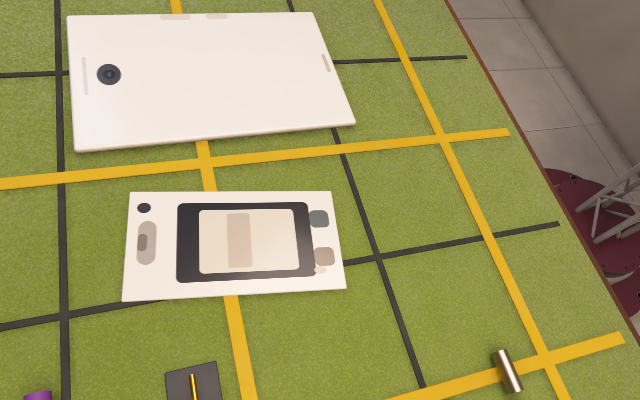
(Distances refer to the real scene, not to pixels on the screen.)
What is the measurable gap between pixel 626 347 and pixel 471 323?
0.21 m

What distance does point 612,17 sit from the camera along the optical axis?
72.00 inches

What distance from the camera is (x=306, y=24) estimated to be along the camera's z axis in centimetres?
72.6

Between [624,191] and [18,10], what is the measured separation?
5.067ft

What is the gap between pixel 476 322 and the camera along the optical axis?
1.787ft

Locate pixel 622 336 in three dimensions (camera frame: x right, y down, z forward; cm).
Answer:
(37.8, 17.0, 57.8)

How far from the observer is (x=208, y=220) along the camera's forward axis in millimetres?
532

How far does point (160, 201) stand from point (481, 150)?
456 millimetres

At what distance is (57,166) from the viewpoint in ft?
1.73

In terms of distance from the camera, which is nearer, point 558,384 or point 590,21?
point 558,384

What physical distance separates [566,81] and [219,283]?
2019 millimetres

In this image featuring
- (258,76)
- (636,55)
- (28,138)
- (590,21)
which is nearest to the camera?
(28,138)

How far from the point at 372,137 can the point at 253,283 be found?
10.79 inches

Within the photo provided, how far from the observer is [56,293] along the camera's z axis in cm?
46.2

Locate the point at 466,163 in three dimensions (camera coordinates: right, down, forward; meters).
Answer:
(0.211, -0.053, 0.666)

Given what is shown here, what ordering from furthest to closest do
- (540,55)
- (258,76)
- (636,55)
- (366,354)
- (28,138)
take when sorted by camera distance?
(540,55), (636,55), (258,76), (28,138), (366,354)

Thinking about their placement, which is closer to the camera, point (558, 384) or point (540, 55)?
point (558, 384)

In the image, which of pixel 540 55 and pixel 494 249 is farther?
pixel 540 55

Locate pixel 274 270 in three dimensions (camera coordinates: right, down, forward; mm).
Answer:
(-51, 79, 519)

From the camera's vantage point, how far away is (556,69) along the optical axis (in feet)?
6.71

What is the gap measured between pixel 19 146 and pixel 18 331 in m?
0.22

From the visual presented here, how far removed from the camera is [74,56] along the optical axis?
60.0 centimetres

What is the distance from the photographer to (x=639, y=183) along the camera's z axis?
134.4 cm
